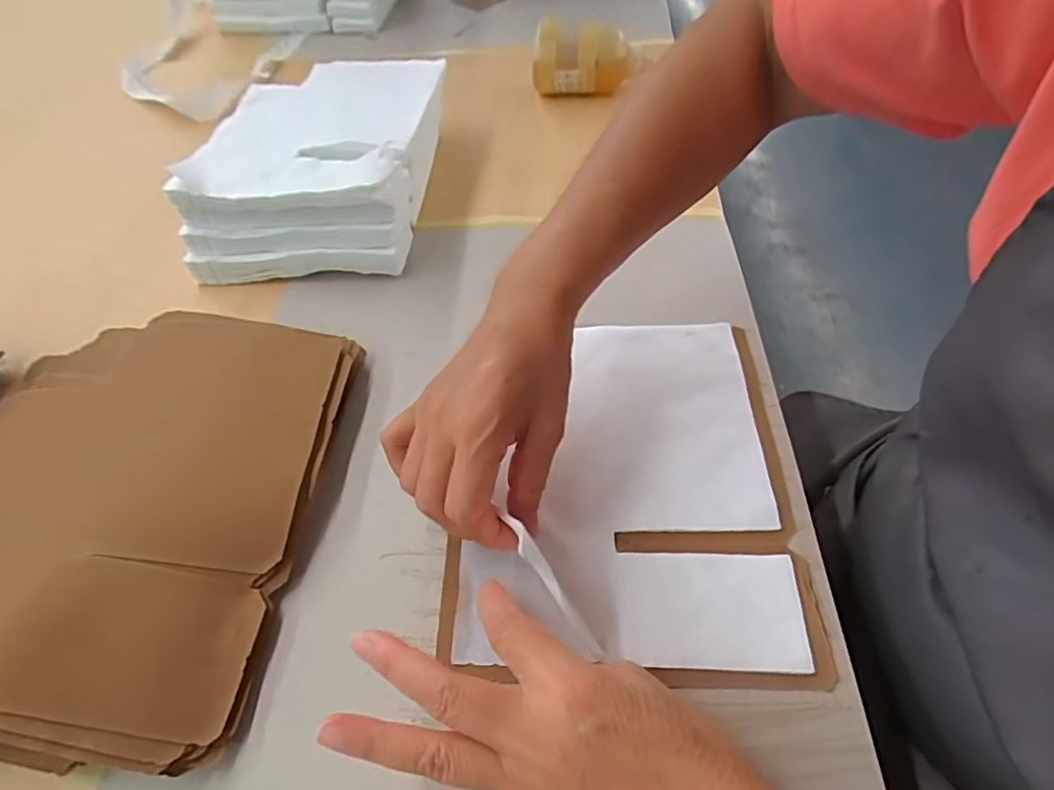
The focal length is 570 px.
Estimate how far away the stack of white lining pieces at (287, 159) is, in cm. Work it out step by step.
Endpoints: (167, 178), (430, 178)
Real size ≈ 24.1 cm
Apparent size = 430 − 167 = 263 px
Distance from the camera = focal length × real size / apparent size = 570 × 24.1 / 263 = 52.2 cm
